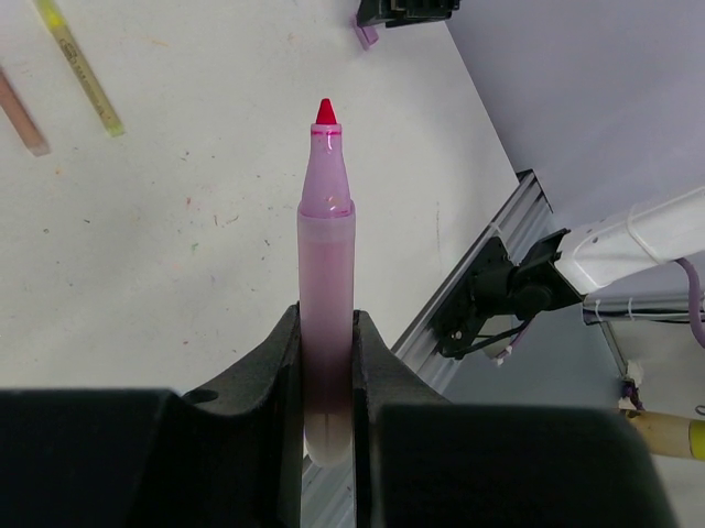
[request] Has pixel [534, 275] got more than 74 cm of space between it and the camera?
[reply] no
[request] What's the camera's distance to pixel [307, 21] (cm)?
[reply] Roughly 47.0 cm.
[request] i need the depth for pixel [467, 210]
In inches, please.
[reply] Pixel [467, 210] sits about 24.4 in away.
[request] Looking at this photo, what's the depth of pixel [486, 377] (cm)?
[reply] Pixel [486, 377] sits about 59.8 cm away.
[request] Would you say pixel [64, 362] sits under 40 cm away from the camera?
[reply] yes
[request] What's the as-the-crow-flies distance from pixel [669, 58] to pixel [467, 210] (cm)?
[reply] It's about 31.6 cm.
